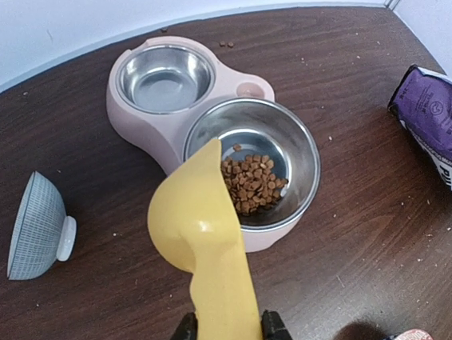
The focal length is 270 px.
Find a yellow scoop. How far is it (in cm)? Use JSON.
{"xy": [192, 219], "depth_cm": 11.6}
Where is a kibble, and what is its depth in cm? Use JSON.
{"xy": [255, 187], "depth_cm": 28.0}
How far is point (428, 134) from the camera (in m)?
0.307
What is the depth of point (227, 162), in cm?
29.2
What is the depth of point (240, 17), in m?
0.427
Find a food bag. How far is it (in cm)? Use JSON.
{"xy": [434, 106], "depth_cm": 28.8}
